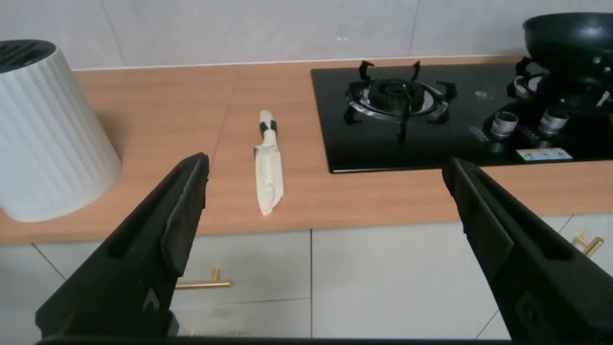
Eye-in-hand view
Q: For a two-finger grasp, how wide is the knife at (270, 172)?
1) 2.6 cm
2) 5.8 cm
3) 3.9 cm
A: 3)
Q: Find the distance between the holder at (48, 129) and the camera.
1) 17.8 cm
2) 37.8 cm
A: 2)
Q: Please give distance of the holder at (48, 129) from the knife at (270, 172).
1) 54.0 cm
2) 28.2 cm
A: 2)
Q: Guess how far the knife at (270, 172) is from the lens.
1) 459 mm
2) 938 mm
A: 1)
